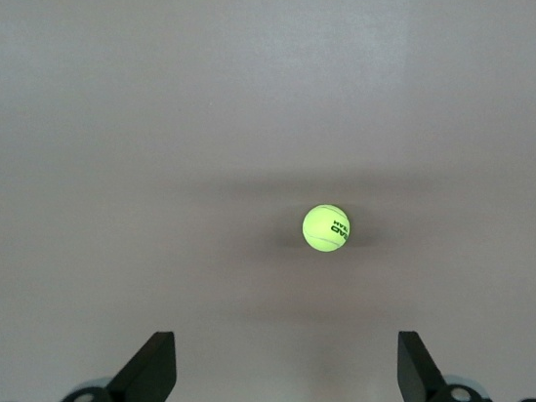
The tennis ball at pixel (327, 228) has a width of 62 mm.
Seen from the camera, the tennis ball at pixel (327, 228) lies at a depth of 475 mm.
